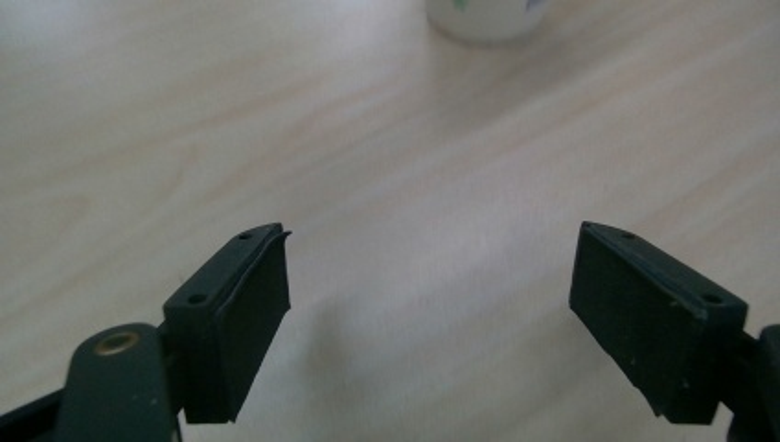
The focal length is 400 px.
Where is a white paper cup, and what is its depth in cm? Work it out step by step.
Location: (477, 21)
Opposite edges: (431, 21), (539, 21)
Apparent size = 539 − 431 = 108 px
Physical size ≈ 4.8 cm
Distance = focal length × physical size ÷ apparent size = 400 × 4.8 ÷ 108 = 17.8 cm
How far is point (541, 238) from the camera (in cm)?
13.0
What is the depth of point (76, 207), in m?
0.14
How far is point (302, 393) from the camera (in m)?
0.11
